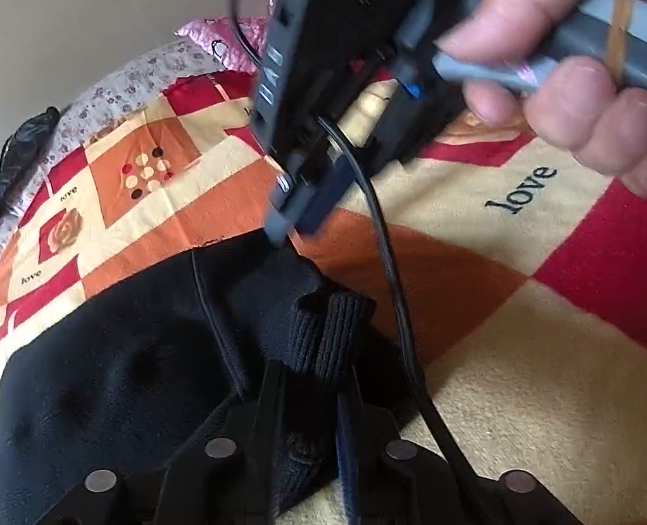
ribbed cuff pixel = [334, 333]
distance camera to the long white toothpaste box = long white toothpaste box not found
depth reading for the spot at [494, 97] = 107 mm
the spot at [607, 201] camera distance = 169 mm
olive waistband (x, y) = not found
